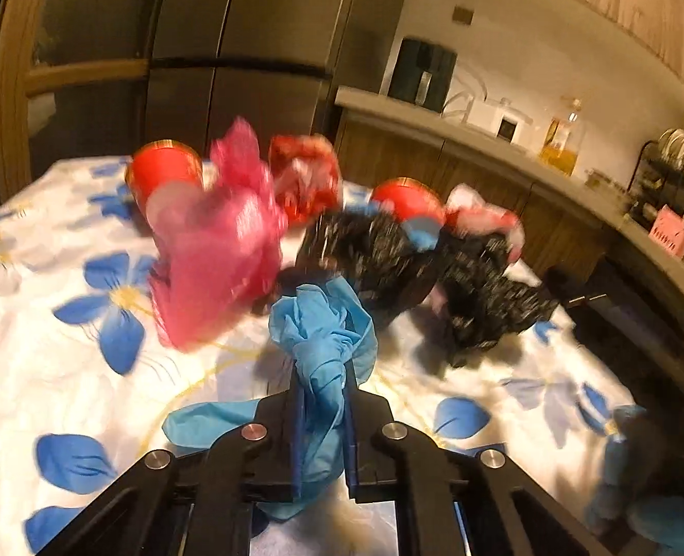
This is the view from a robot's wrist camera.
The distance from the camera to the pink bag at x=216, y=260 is 14.5 centimetres.
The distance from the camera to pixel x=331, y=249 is 19.6 centimetres.
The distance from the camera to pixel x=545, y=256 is 86.9 centimetres.
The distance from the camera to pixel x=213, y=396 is 13.2 centimetres.
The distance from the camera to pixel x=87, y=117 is 75.2 centimetres.
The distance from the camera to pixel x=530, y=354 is 23.3 centimetres.
